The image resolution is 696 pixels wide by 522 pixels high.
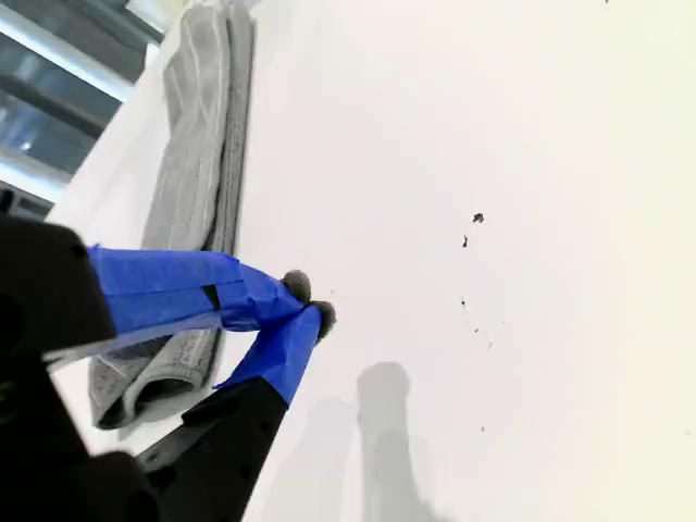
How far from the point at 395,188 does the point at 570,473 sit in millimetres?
112

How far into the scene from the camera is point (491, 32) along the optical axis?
0.598 feet

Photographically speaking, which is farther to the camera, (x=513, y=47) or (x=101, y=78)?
(x=101, y=78)

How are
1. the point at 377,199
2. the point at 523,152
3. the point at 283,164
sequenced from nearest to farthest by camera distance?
the point at 523,152 → the point at 377,199 → the point at 283,164

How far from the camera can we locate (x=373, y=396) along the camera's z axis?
15.8 cm

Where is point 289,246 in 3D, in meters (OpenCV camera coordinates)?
(-0.028, -0.006, 0.219)

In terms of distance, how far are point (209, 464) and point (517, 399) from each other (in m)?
0.080

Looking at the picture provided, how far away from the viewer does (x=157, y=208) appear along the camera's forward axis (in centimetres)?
32.5

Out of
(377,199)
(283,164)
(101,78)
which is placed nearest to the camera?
(377,199)

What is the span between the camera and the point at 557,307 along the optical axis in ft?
0.417

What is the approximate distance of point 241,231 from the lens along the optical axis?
252mm

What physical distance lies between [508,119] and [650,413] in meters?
0.098

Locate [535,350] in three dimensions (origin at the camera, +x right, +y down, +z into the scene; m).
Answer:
(0.047, 0.023, 0.127)

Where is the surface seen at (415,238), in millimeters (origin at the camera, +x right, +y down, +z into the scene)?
(22, -8, 171)

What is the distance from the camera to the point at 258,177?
0.864 ft

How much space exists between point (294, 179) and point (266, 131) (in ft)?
0.184

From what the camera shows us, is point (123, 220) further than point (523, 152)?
Yes

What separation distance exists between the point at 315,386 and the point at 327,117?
0.130 meters

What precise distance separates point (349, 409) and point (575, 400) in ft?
0.239

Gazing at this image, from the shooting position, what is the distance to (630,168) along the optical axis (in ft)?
0.419

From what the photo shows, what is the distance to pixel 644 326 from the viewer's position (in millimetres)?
112

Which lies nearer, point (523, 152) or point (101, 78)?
point (523, 152)

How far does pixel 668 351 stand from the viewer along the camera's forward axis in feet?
0.349
